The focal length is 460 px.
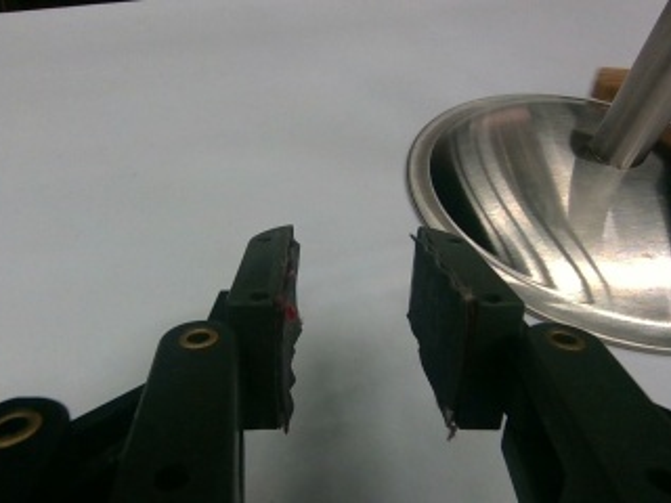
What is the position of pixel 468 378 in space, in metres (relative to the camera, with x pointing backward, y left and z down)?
(-0.076, -0.022, 0.021)

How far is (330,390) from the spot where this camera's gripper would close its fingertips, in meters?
0.041

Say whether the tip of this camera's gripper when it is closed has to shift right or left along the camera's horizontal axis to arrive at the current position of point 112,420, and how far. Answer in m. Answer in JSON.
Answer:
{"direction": "left", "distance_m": 0.036}

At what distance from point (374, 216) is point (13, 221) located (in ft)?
0.449

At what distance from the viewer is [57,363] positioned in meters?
0.128

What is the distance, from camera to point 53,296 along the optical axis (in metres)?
0.143

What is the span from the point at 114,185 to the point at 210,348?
141 mm

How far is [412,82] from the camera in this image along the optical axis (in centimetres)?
25.0

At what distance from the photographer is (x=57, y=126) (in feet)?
0.680

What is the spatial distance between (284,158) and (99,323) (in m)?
0.102

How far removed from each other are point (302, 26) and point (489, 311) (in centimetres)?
27.4

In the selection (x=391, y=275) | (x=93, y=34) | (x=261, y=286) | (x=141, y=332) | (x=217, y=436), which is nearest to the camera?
(x=217, y=436)

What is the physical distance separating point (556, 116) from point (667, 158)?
48 mm

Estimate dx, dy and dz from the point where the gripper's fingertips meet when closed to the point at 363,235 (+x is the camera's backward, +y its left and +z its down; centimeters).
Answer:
(-5.8, -0.6, -0.8)

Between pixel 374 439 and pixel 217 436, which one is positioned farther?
pixel 374 439

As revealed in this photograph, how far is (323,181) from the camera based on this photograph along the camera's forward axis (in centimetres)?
19.0

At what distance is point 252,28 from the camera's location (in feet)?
0.942

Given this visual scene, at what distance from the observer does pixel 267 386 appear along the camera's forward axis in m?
0.076

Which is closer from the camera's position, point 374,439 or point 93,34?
point 374,439

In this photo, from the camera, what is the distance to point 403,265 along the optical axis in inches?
6.34

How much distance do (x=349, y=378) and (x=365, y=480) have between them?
2.8 cm

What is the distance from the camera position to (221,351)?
0.066 m

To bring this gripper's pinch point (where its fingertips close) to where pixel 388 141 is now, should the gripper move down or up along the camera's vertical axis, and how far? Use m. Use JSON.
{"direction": "up", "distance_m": 0.053}

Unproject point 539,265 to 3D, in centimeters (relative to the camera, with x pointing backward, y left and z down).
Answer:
(-16.1, -7.0, 0.5)

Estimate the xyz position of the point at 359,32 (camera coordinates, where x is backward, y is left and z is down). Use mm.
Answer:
(-290, -15, -140)

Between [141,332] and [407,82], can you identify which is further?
[407,82]

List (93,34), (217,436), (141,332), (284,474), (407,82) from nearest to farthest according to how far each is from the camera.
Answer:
(217,436), (284,474), (141,332), (407,82), (93,34)
